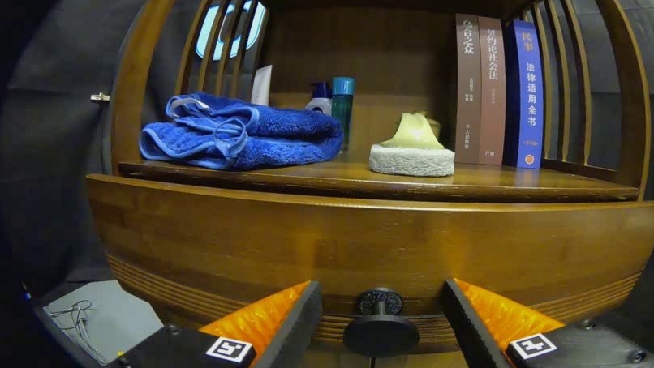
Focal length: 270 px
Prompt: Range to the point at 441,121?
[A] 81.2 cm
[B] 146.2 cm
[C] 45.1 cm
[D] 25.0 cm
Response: C

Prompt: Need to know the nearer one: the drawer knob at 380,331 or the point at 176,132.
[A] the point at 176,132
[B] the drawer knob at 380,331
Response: B

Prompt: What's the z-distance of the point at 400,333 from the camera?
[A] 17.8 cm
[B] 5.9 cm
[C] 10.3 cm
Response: C

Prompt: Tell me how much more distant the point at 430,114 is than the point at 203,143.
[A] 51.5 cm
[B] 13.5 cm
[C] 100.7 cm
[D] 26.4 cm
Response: D

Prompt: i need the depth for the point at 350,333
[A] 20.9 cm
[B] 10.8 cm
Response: B

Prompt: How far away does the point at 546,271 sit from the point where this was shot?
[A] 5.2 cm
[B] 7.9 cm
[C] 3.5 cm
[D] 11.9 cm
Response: D

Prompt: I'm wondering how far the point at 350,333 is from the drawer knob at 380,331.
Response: 1.5 cm

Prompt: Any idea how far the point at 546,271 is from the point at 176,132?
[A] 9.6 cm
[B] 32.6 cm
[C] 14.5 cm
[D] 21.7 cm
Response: B

